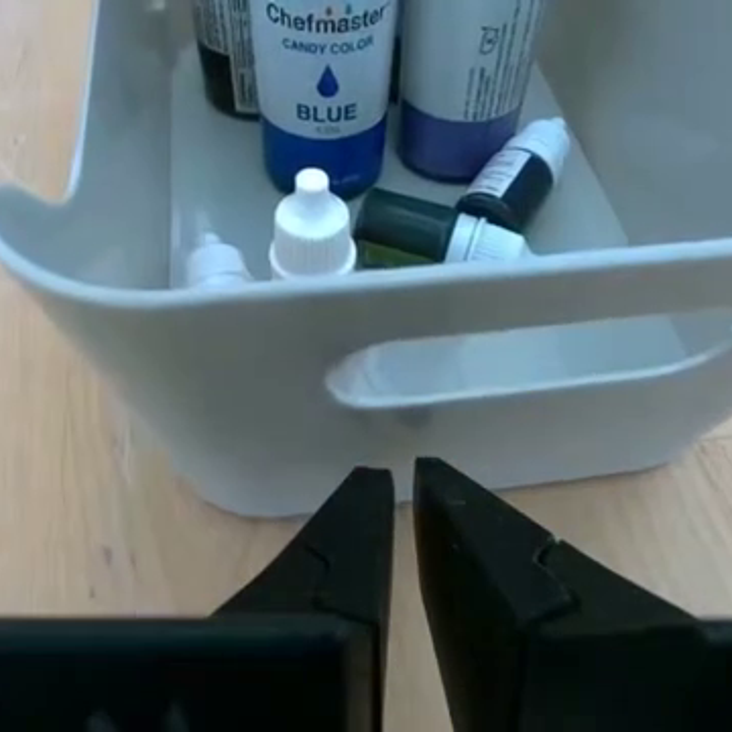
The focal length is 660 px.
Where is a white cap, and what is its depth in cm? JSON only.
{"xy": [316, 253], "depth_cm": 12.6}
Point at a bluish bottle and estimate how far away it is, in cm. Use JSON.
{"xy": [324, 41], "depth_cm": 15.0}
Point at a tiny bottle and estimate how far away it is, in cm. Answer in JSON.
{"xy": [519, 179], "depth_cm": 17.0}
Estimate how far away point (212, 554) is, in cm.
13.5
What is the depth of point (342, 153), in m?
0.174
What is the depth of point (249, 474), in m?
0.115
